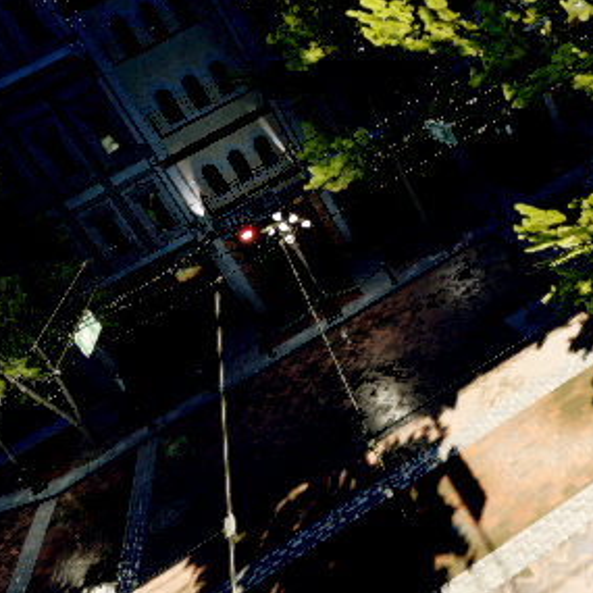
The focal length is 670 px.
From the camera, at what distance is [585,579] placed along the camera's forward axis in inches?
357

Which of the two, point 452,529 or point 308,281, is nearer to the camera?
point 452,529

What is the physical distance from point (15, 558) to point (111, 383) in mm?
6751

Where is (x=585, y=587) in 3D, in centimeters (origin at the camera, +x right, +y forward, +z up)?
(403, 898, -402)

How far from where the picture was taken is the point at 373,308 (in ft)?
66.3

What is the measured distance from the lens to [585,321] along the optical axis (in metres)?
13.8

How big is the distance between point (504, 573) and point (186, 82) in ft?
59.5

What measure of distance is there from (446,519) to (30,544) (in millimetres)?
12381

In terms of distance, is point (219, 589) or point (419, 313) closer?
point (219, 589)

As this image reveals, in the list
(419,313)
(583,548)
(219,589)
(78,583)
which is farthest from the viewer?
(419,313)

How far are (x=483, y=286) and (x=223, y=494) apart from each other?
831cm

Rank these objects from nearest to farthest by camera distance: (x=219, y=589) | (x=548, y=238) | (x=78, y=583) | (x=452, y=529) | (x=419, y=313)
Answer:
(x=548, y=238) → (x=452, y=529) → (x=219, y=589) → (x=78, y=583) → (x=419, y=313)

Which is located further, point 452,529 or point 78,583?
point 78,583

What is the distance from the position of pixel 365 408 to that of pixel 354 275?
7.80 metres

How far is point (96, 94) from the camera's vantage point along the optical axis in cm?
2245

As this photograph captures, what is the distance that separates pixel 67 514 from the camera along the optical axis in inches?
772

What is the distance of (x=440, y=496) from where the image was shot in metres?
12.1

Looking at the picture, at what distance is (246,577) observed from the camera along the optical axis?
43.7 feet

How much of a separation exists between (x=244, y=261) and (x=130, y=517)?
735cm

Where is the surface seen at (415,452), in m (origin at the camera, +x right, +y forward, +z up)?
(2.47, 13.49, -3.11)

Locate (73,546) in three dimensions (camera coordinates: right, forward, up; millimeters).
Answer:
(-5158, 18006, -5957)

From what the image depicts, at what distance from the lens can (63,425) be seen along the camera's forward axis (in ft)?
82.5

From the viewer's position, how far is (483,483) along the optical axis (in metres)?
11.7
